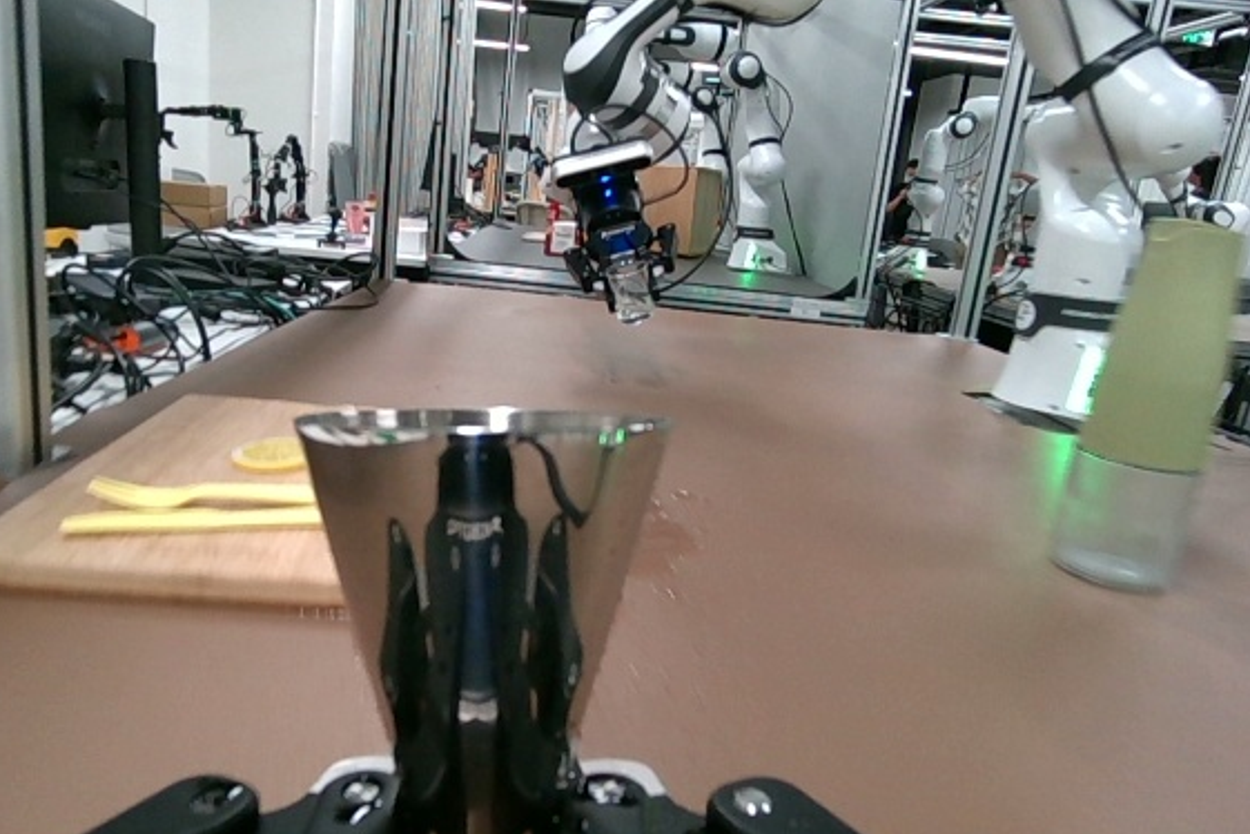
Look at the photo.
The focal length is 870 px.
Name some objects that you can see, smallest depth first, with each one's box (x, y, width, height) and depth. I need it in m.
- yellow knife: [60, 506, 261, 29]; 0.465 m
- yellow fork: [87, 477, 229, 34]; 0.486 m
- green bottle: [1052, 219, 191, 372]; 0.538 m
- yellow lemon slice: [232, 437, 73, 36]; 0.589 m

